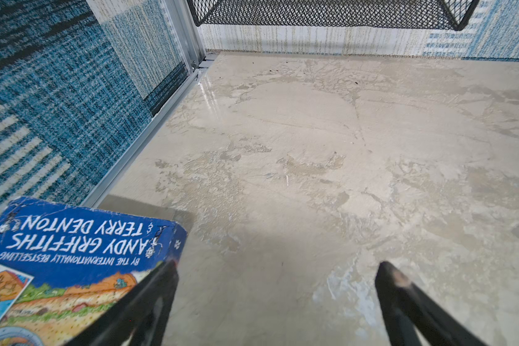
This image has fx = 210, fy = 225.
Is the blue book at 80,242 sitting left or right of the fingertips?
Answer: left
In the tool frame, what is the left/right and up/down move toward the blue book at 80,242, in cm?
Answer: 14.5 to the left, 3.8 down
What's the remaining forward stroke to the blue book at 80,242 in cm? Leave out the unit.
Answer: 5.3
